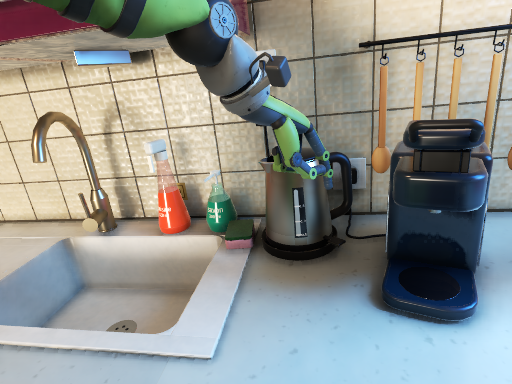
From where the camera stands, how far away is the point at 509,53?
2.223 ft

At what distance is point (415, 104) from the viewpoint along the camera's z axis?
69.2 centimetres

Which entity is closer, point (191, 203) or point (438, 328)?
point (438, 328)

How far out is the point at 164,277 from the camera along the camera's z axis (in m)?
0.902

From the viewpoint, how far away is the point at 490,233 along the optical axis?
2.318 ft

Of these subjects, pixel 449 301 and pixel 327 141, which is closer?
pixel 449 301

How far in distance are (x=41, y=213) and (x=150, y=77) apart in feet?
2.052

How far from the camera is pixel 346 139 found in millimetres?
801

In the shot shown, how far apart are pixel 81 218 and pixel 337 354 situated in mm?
922

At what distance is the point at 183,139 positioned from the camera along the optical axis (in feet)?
2.883

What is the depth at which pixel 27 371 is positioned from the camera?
1.578 ft

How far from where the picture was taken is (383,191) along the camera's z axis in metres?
0.832

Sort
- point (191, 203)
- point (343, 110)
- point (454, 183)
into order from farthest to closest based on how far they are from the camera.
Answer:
1. point (191, 203)
2. point (343, 110)
3. point (454, 183)

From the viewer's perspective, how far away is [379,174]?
81.8 centimetres

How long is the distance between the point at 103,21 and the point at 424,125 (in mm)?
365

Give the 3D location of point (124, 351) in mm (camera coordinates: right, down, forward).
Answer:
(-205, 248, 490)

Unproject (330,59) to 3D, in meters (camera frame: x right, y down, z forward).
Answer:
(0.176, -0.313, 0.743)

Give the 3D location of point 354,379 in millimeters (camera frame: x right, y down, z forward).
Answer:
(129, 245, 412)

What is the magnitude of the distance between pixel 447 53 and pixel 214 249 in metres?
0.719

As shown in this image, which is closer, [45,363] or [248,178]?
[45,363]

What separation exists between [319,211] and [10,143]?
0.975 metres

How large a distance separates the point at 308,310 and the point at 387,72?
52.0cm

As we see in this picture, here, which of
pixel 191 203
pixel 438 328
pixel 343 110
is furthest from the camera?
pixel 191 203
